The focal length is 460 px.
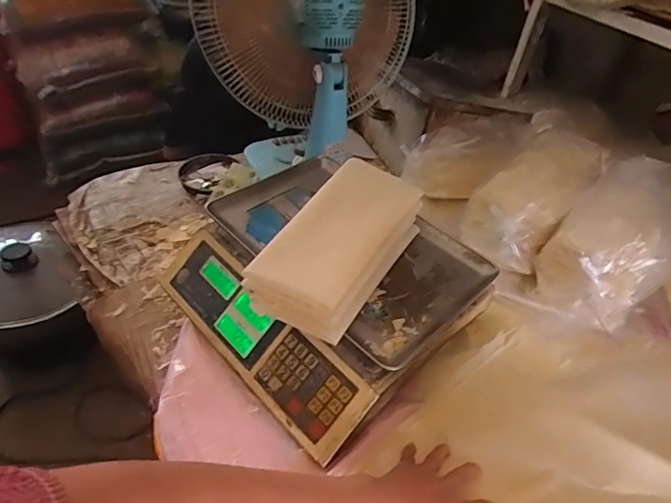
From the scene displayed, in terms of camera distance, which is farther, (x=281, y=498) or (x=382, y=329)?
(x=382, y=329)

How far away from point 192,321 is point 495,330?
41.1cm

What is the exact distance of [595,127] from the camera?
1134 mm

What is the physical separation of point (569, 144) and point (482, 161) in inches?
5.90

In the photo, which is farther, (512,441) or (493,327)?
(493,327)

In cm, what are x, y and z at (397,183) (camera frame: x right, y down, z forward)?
(8.5, -9.2, 61.9)

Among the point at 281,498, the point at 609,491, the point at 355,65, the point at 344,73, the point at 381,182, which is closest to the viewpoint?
the point at 281,498

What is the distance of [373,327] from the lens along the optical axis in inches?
20.36

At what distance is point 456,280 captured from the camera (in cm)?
58.5

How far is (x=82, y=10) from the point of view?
4.745ft

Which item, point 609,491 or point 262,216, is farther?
point 262,216

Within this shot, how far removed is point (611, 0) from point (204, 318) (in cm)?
87.2

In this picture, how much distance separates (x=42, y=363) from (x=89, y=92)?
88.1 cm

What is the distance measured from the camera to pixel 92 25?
1423 millimetres

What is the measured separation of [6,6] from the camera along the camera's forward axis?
157.0 cm

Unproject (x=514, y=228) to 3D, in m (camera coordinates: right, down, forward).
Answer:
(0.266, -0.034, 0.679)

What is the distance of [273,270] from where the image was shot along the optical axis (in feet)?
1.602

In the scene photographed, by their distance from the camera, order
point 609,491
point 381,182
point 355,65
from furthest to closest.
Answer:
point 355,65 > point 381,182 > point 609,491

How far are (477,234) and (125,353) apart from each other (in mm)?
559

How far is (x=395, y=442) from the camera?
1.687 ft

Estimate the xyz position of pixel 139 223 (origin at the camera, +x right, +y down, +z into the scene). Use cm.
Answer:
(-36.6, -5.3, 85.5)

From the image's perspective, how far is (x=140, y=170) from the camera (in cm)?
97.3

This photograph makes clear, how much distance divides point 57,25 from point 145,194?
0.945 metres
